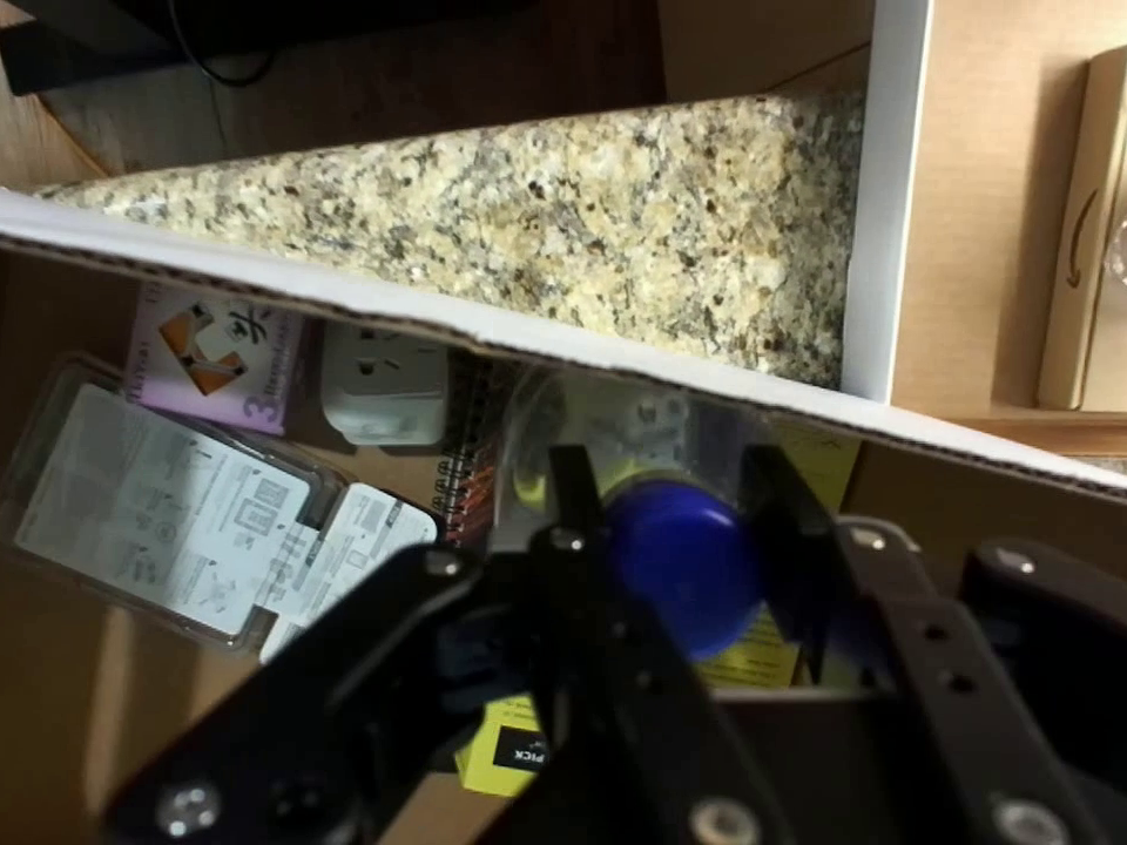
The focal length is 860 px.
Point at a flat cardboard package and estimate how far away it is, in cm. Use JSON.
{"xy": [1100, 166], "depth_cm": 39.0}
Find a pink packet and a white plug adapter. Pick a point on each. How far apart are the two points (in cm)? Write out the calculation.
Pink packet: pixel (213, 353), depth ~ 32.4 cm
White plug adapter: pixel (383, 392), depth ~ 34.1 cm
Difference across the image ~ 6.3 cm
Depth difference = 34.1 - 32.4 = 1.7 cm
Distance = sqrt(difference across the image**2 + depth difference**2) = sqrt(6.3**2 + 1.7**2) = 6.5 cm
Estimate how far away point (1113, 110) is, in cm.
38.4
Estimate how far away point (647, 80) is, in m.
1.201
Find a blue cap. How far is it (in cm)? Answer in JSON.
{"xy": [688, 588], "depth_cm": 15.2}
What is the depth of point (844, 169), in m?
0.402
